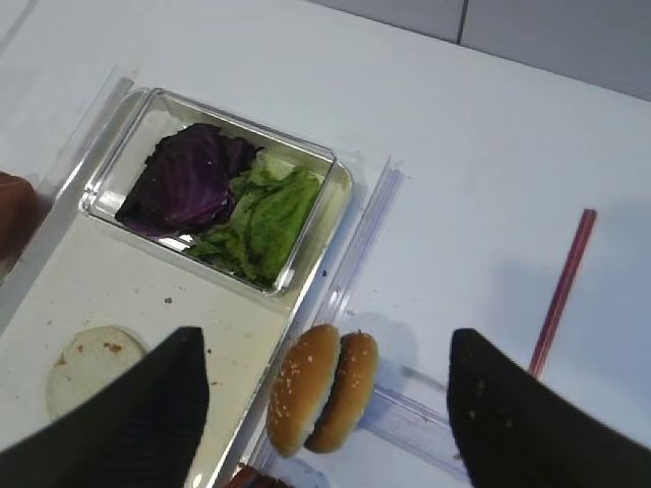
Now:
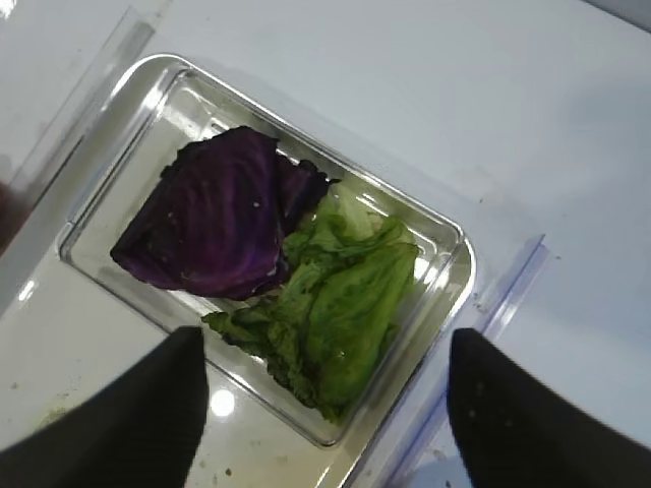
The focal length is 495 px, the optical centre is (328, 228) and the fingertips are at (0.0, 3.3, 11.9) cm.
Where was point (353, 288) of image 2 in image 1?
[277, 203]
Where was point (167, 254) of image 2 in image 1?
[154, 206]
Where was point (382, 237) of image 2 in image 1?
[294, 176]
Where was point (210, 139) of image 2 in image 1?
[176, 134]
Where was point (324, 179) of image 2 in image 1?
[253, 148]
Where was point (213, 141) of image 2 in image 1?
[178, 135]
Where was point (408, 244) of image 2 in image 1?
[312, 179]
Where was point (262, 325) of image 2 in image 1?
[222, 241]
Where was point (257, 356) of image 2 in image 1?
[222, 266]
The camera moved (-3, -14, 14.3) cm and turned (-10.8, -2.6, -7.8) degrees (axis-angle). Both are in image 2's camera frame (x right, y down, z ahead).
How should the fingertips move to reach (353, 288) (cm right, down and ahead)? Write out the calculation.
In image 1: (277, 203)
Lens distortion: small
Without the rotation = (277, 203) rotated by (10.8, 2.6, 7.8) degrees = (309, 103)
Disparity in y = 103 - 288 = -185 px
Pixels from centre = 103 - 228 = -125 px
Depth = (focal length * move down - pixels from centre * move ahead) / disparity = (495 * (-14) - (-125) * 14.3) / (-185) = (-6930 - (-1787.5)) / (-185) = -5142.5 / (-185) = 27.8 cm
Right of the camera = (x - centre x) * depth / focal length = (353 - 328) * 27.8 / 495 = 1.4 cm
Down from the camera = (y - centre y) * depth / focal length = (288 - 228) * 27.8 / 495 = 3.4 cm
Offset = (right, down, depth) - fingertips = (1.4, 3.4, 27.8) - (0.0, 3.3, 11.9) = (1.4, 0.1, 15.9) cm
Would closing now pinch that exact spot? no
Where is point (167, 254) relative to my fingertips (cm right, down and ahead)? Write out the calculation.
In image 1: (154, 206)
Lens distortion: small
Without the rotation = (154, 206) rotated by (10.8, 2.6, 7.8) degrees = (185, 89)
Disparity in y = 89 - 254 = -165 px
Pixels from centre = 89 - 228 = -139 px
Depth = (focal length * move down - pixels from centre * move ahead) / disparity = (495 * (-14) - (-139) * 14.3) / (-165) = (-6930 - (-1987.7)) / (-165) = -4942.3 / (-165) = 30.0 cm
Right of the camera = (x - centre x) * depth / focal length = (167 - 328) * 30.0 / 495 = -9.8 cm
Down from the camera = (y - centre y) * depth / focal length = (254 - 228) * 30.0 / 495 = 1.6 cm
Offset = (right, down, depth) - fingertips = (-9.8, 1.6, 30.0) - (0.0, 3.3, 11.9) = (-9.8, -1.7, 18.1) cm
Would closing now pinch that exact spot? no
